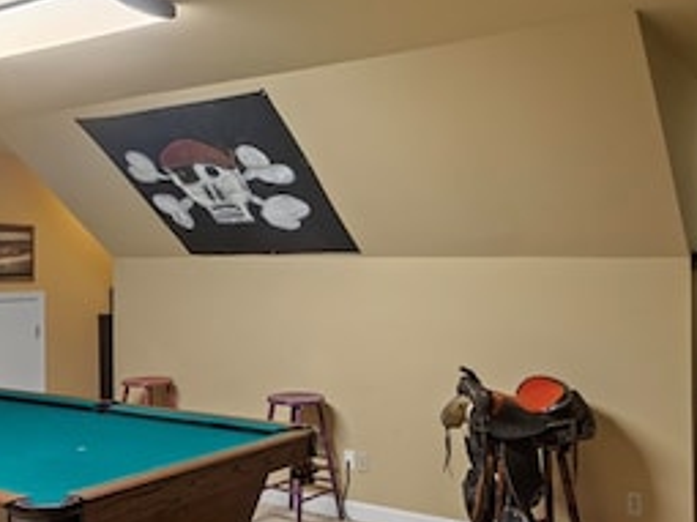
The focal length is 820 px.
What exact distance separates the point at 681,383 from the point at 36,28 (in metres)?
3.17

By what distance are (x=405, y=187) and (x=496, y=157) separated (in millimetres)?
560

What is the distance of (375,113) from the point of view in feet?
12.9

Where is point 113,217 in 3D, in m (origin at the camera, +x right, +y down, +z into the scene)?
(-1.60, -0.30, 5.54)

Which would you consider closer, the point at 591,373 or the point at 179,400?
the point at 591,373

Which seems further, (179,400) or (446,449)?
(179,400)

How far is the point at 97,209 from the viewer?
554cm

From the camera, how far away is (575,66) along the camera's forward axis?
329 centimetres

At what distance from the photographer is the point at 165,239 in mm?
5523

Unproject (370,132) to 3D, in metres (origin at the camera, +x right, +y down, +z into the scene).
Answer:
(0.11, -0.64, 4.06)

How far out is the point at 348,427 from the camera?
4826 mm

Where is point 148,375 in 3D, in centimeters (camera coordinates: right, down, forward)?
(-140, 80, 573)

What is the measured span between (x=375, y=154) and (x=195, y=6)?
1444mm

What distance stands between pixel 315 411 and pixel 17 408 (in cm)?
168

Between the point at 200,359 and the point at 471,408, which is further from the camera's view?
the point at 200,359

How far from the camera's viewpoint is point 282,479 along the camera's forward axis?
16.7 feet

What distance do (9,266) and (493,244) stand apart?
13.2 feet

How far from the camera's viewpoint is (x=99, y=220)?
564 cm

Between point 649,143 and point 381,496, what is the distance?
246cm

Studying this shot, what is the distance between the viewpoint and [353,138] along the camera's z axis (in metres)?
4.13

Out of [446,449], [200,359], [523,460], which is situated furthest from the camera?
[200,359]

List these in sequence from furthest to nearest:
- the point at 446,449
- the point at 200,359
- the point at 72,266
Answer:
the point at 72,266
the point at 200,359
the point at 446,449

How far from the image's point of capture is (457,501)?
445 centimetres
